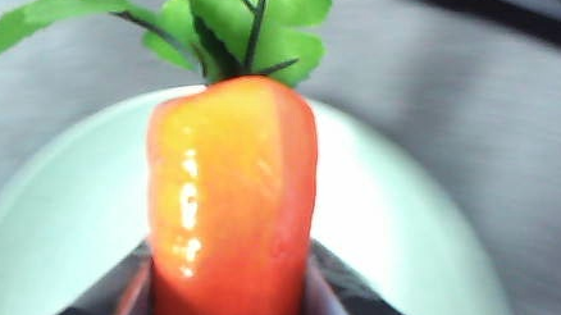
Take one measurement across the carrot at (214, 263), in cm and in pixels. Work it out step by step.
Real size ≈ 2.9 cm
Edge pixels: (154, 265), (305, 262)
Size in the image = sqrt((305 - 154)^2 + (265 - 262)^2) = 151 px
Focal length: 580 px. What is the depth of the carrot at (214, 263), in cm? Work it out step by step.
Depth = focal length * real size / size in the image = 580 * 2.9 / 151 = 11.1 cm
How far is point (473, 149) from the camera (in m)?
0.229
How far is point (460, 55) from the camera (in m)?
0.244
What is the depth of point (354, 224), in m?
0.223
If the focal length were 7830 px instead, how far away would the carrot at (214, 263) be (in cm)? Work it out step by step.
Depth = focal length * real size / size in the image = 7830 * 2.9 / 151 = 150.4 cm
